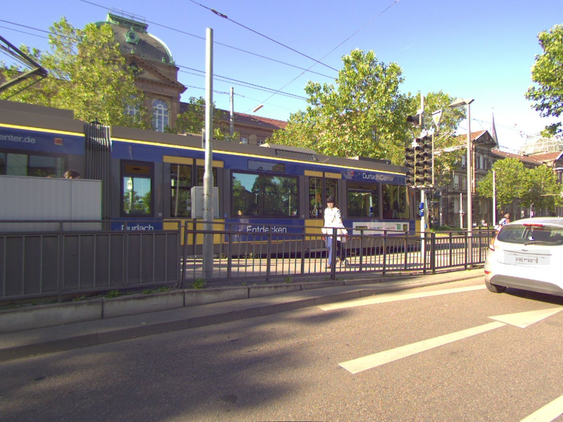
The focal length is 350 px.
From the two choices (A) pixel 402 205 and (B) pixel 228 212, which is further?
(A) pixel 402 205

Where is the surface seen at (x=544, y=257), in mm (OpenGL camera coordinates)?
(4203, -713, -5369)

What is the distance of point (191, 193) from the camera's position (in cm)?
554

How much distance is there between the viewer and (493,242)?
614 cm

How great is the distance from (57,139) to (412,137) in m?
10.4

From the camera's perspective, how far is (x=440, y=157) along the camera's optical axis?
42.6 metres

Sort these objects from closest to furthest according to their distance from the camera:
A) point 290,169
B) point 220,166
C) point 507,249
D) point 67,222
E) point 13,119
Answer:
point 67,222 → point 507,249 → point 13,119 → point 220,166 → point 290,169

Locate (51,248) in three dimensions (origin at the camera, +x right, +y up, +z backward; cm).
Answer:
(-272, -43, -421)

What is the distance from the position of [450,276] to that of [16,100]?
9831 millimetres

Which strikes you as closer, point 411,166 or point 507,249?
point 507,249

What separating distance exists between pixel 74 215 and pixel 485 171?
72718 mm

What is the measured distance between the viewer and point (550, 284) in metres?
5.30

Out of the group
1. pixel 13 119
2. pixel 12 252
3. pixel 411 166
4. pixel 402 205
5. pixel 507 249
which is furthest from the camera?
pixel 402 205

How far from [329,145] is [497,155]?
68.2 metres

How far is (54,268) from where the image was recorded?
4.19 m

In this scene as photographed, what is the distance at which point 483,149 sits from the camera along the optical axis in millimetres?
71807

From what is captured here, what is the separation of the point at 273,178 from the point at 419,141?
5243 mm

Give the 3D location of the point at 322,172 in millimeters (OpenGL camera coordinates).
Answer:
(1316, 1192, -11134)

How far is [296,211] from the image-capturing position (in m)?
10.5

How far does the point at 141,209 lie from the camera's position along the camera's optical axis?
26.8 feet

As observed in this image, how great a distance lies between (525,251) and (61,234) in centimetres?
696

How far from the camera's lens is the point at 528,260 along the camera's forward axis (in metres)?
5.59
